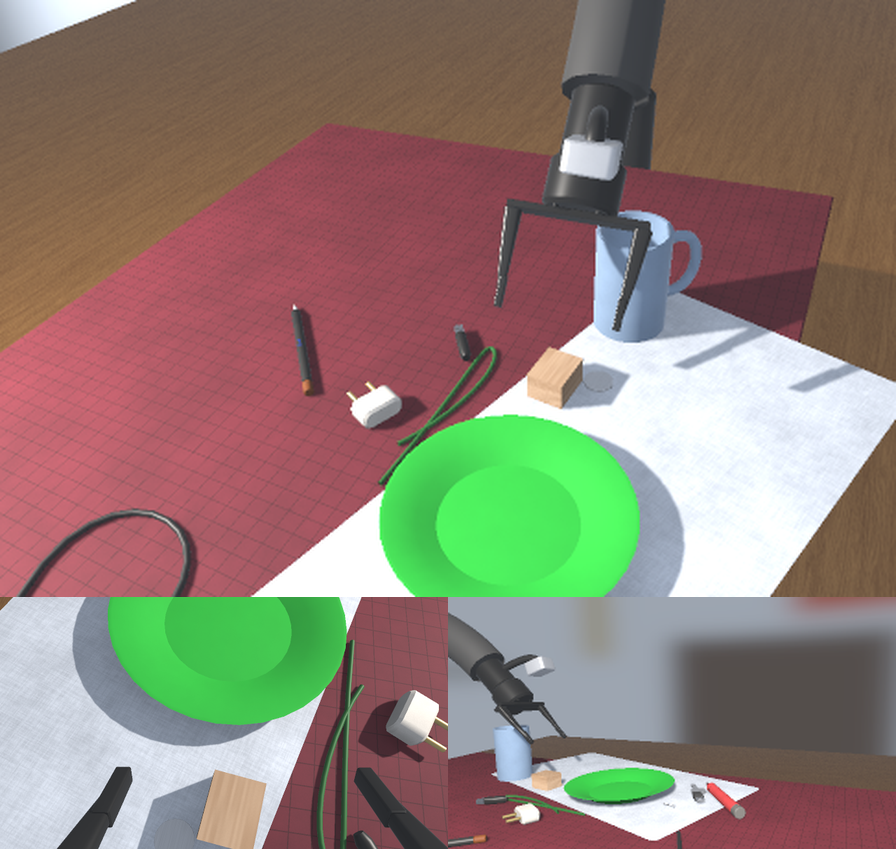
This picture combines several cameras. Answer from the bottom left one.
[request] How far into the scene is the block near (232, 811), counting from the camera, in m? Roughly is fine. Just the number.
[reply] 0.17
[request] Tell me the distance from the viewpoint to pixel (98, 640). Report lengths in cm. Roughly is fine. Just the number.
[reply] 23
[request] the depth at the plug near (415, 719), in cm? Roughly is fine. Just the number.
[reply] 21
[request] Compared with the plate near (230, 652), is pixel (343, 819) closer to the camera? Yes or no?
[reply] yes
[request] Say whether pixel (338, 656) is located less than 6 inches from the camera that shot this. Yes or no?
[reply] no
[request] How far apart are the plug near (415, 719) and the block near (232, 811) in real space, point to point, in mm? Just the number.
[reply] 148
